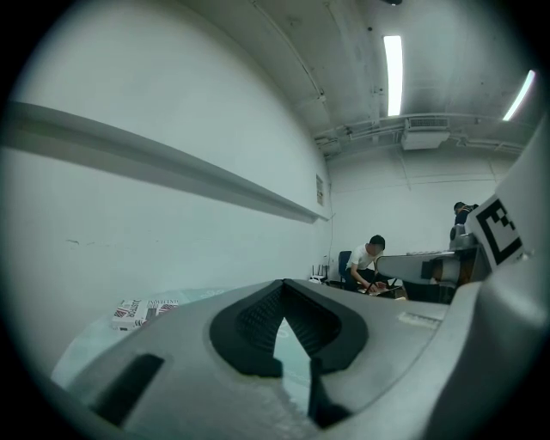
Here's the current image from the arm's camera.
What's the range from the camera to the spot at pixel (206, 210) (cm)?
The depth is 80.4cm.

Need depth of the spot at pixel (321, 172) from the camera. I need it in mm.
It's about 2554mm away.

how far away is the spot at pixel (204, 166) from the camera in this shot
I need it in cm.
I'd say 69.1cm.

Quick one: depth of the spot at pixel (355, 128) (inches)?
The depth is 79.1in.

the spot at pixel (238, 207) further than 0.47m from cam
Yes

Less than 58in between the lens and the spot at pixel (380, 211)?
No

